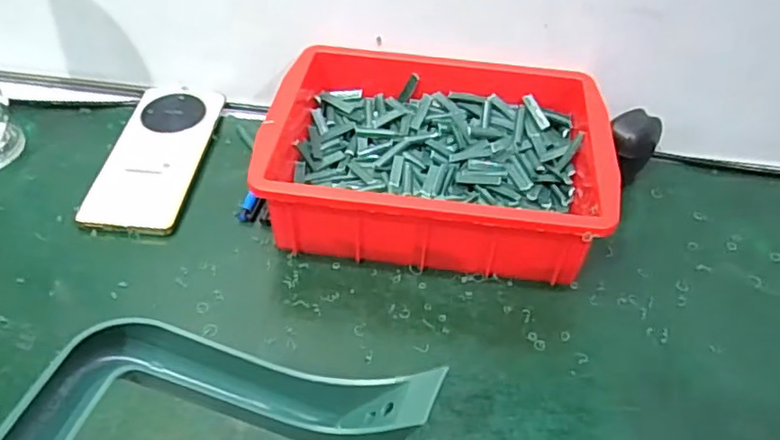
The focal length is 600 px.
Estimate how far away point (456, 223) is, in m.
0.439
